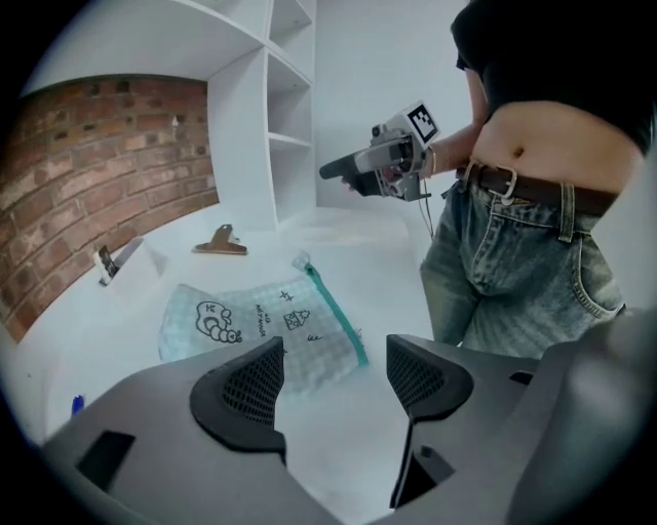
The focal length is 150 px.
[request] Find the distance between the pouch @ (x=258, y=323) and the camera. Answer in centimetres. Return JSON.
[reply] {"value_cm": 15.1}
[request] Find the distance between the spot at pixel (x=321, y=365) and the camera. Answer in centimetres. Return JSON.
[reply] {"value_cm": 12.6}
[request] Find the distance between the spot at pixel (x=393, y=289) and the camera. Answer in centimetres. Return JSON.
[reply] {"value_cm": 22.9}
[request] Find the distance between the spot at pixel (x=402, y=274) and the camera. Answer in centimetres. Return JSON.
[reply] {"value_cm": 26.2}
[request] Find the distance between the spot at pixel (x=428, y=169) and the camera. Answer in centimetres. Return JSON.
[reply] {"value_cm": 21.7}
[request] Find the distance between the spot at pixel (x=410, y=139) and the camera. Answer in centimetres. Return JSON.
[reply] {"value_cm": 17.9}
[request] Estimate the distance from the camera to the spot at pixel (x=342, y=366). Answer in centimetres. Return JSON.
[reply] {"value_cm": 13.0}
